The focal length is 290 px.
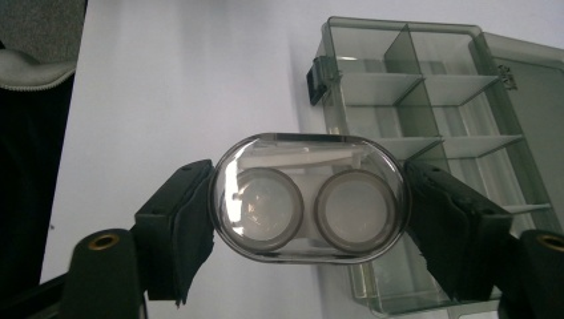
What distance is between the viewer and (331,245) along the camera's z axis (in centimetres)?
8.0

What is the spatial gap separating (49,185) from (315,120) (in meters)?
0.225

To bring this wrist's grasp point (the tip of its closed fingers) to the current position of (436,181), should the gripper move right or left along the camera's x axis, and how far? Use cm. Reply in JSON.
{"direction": "right", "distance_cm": 3.3}

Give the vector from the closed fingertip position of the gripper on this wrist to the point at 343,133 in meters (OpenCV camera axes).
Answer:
(0.031, -0.023, 0.070)

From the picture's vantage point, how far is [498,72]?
0.215m

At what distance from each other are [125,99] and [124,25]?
0.066 metres

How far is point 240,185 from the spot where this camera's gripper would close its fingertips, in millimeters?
37

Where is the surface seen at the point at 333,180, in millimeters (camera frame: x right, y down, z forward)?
(14, 6, 81)

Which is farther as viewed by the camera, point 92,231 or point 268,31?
point 268,31

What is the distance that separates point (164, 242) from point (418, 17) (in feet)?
1.030

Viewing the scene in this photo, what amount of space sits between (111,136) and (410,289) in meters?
0.228

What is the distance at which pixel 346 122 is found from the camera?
0.181 meters

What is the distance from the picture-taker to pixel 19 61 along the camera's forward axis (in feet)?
0.947

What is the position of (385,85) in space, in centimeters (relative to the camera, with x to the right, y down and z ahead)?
(7.6, -5.4, 21.0)

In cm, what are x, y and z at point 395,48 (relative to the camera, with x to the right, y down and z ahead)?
(9.2, -9.0, 23.3)

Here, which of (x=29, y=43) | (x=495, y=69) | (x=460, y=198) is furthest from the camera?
(x=29, y=43)

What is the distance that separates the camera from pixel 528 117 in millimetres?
249

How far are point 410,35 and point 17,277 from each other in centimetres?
33.4

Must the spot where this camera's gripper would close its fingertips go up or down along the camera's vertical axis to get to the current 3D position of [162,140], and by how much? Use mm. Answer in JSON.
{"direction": "up", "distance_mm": 20}

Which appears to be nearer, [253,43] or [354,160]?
[354,160]

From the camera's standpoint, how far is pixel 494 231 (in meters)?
0.062

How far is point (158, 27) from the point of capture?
0.231m

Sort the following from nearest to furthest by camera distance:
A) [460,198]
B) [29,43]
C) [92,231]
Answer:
[460,198], [92,231], [29,43]

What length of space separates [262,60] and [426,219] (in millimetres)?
193

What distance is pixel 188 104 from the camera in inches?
8.41

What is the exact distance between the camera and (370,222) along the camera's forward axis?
0.265ft

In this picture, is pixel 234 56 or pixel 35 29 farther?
pixel 35 29
